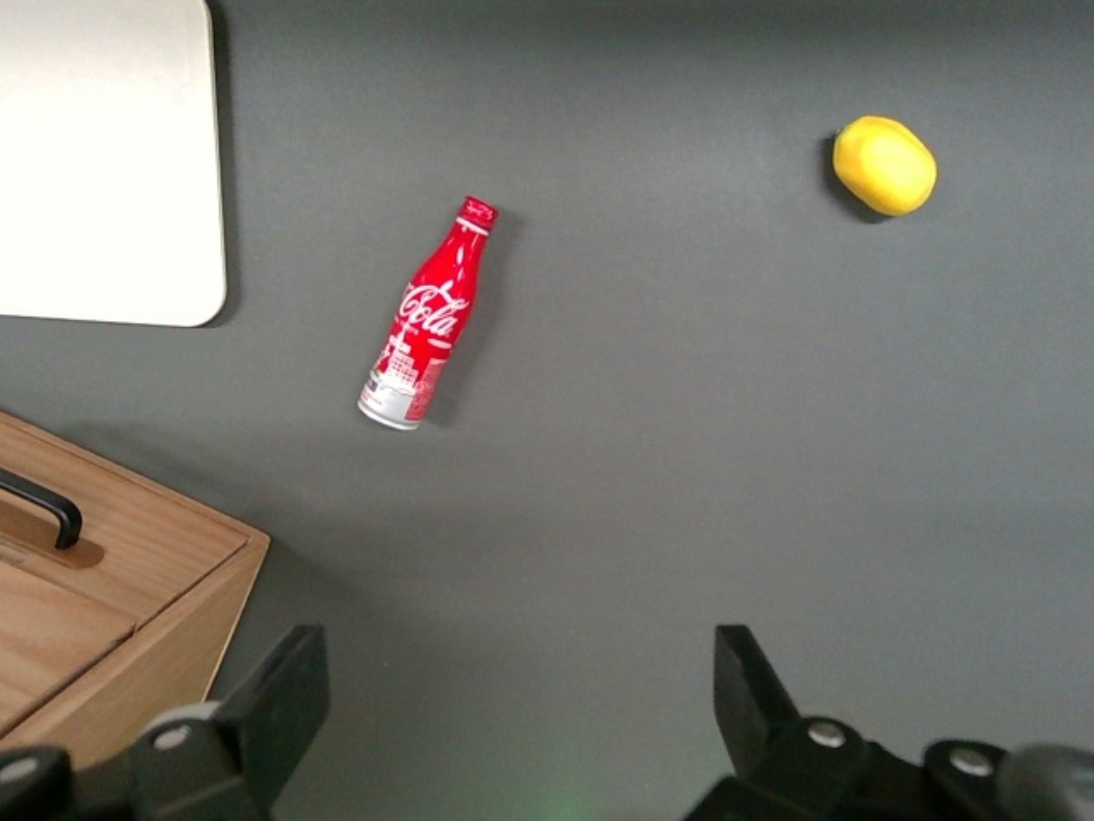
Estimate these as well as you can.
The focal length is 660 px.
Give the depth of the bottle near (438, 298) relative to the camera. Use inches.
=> 19.1 inches
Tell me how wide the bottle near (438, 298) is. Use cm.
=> 4.9 centimeters
